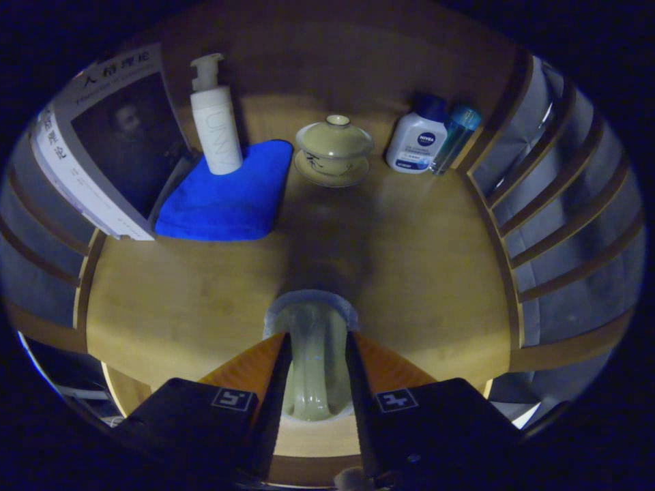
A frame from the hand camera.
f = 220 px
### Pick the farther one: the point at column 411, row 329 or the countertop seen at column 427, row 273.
The more distant is the countertop seen at column 427, row 273.

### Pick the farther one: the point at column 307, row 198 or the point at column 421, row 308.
The more distant is the point at column 307, row 198.

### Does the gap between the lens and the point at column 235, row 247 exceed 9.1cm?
Yes.

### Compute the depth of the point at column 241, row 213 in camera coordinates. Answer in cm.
It's about 19.8cm away.

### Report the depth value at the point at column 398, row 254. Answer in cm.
The camera is 20.2cm from the point at column 398, row 254.

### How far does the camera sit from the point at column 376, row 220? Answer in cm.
About 21.9cm from the camera.

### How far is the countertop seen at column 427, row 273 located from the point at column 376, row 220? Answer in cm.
About 7.9cm, straight-line.

